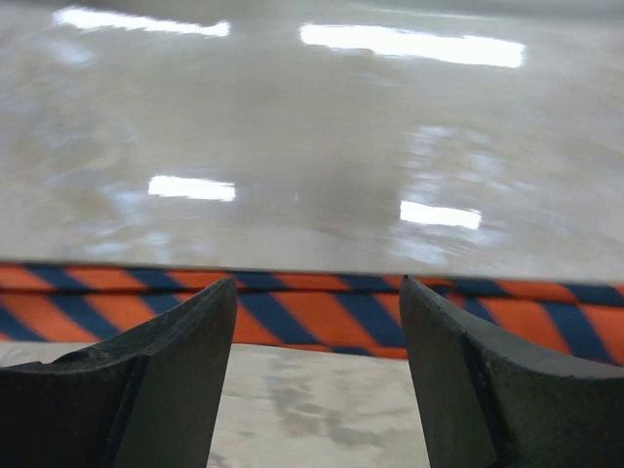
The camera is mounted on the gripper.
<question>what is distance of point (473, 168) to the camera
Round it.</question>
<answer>Approx. 19 cm.</answer>
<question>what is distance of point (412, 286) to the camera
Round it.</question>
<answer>Approx. 13 cm.</answer>
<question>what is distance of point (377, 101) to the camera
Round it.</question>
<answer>Approx. 18 cm.</answer>
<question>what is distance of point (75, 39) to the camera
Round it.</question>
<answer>Approx. 18 cm.</answer>
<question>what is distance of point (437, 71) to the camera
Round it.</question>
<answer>Approx. 17 cm.</answer>
